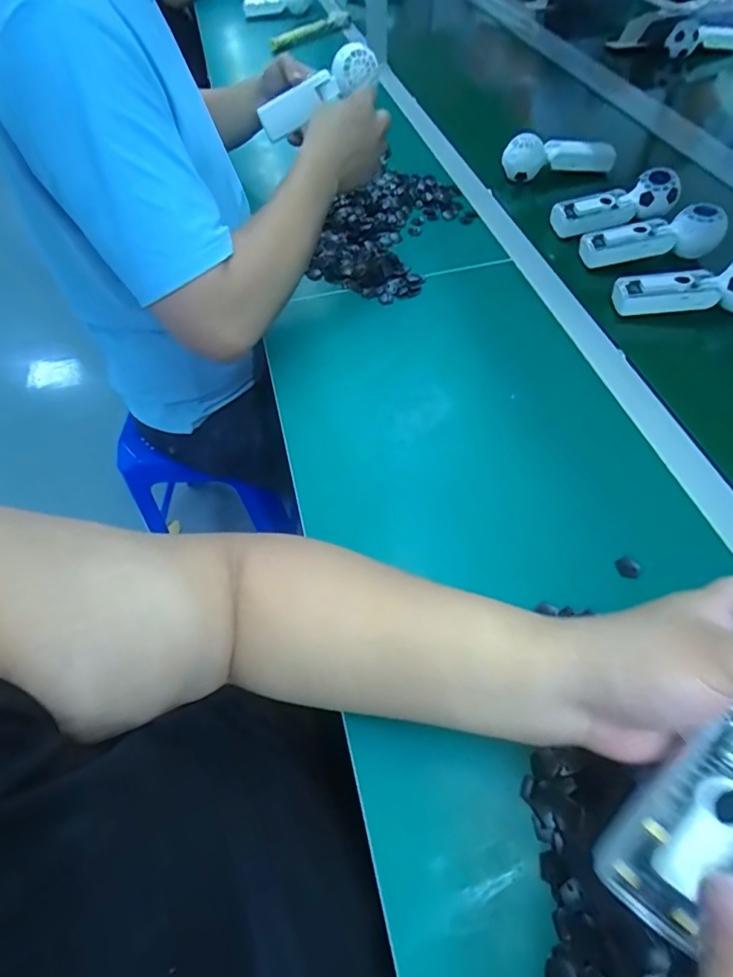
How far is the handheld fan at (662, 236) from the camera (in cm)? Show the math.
Edge pixels: (581, 262), (727, 220)
Actual size ≈ 19.8 cm
Apparent size = √((727 - 581)² + (262 - 220)²) = 152 px
Focal length ≈ 490 px
Distance from the camera = focal length · actual size / apparent size = 490 · 19.8 / 152 = 63.8 cm
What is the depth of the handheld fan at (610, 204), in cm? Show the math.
Edge pixels: (553, 232), (681, 184)
Actual size ≈ 19.2 cm
Apparent size = √((681 - 553)² + (232 - 184)²) = 137 px
Distance from the camera = focal length · actual size / apparent size = 490 · 19.2 / 137 = 68.7 cm
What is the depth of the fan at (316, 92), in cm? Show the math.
Edge pixels: (261, 125), (374, 55)
Actual size ≈ 18.5 cm
Apparent size = √((374 - 261)² + (125 - 55)²) = 133 px
Distance from the camera = focal length · actual size / apparent size = 490 · 18.5 / 133 = 68.2 cm
